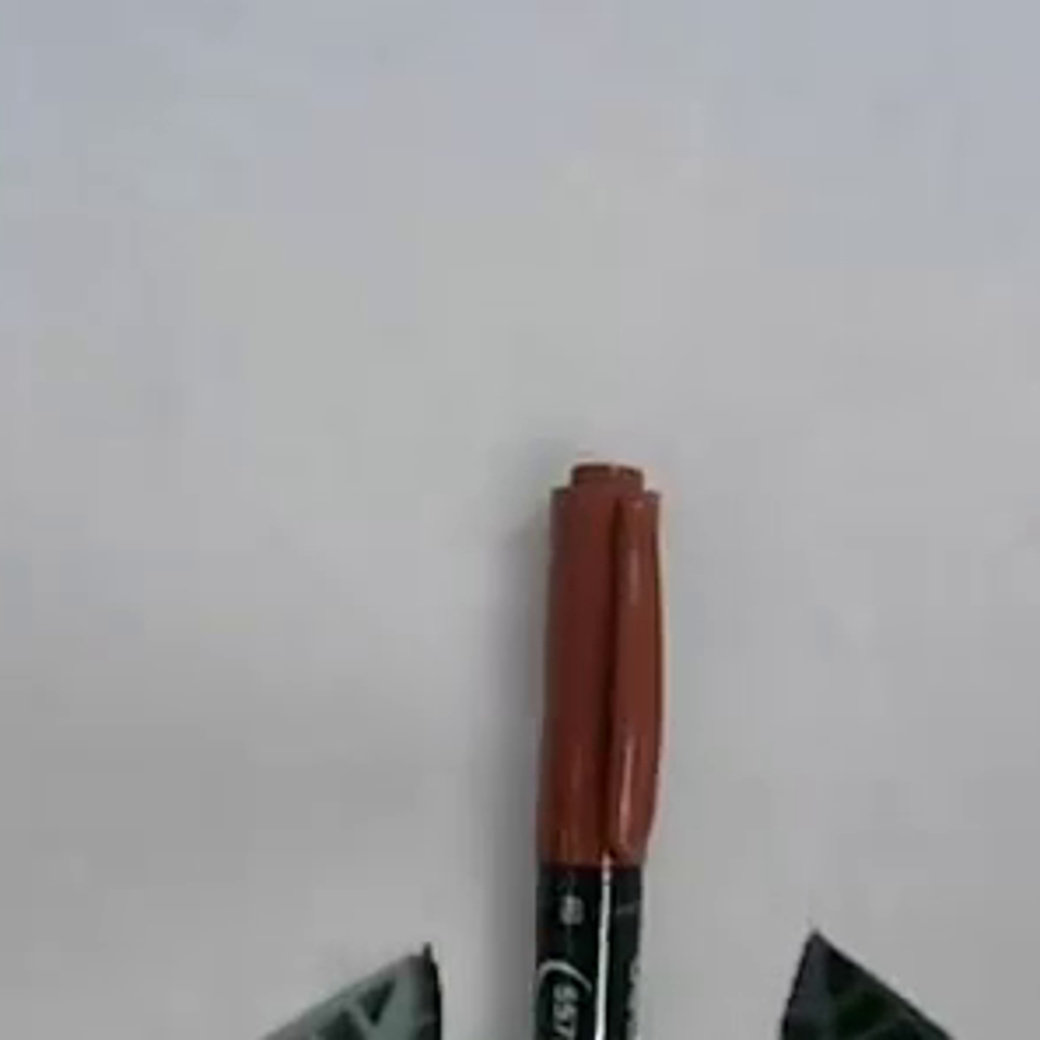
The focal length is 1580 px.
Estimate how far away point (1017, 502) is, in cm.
18.8
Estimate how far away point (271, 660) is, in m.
0.195
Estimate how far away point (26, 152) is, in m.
0.196
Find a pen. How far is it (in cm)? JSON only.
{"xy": [600, 632], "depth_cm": 17.8}
